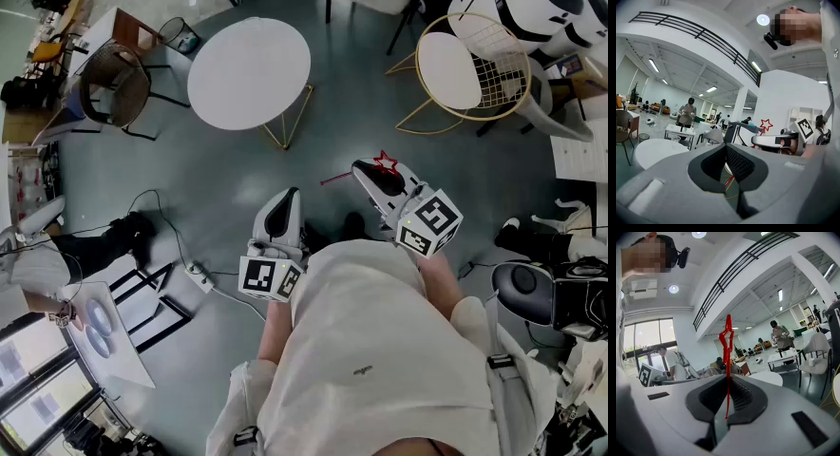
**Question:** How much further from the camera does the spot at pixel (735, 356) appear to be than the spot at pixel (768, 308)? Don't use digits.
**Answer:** two hundred twenty-eight centimetres

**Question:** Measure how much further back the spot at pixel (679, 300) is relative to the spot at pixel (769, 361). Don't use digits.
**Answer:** one hundred seventy-seven centimetres

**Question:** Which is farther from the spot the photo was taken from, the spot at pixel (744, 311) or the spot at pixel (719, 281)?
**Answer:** the spot at pixel (744, 311)

